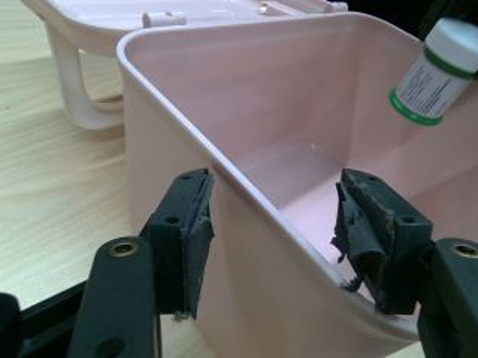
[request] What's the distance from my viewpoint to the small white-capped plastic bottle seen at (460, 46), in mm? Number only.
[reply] 175
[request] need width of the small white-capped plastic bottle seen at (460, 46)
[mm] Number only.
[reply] 32
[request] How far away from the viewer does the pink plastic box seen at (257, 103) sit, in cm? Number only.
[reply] 24.7
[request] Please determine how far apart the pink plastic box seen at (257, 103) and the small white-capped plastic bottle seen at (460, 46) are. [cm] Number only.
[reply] 13.1
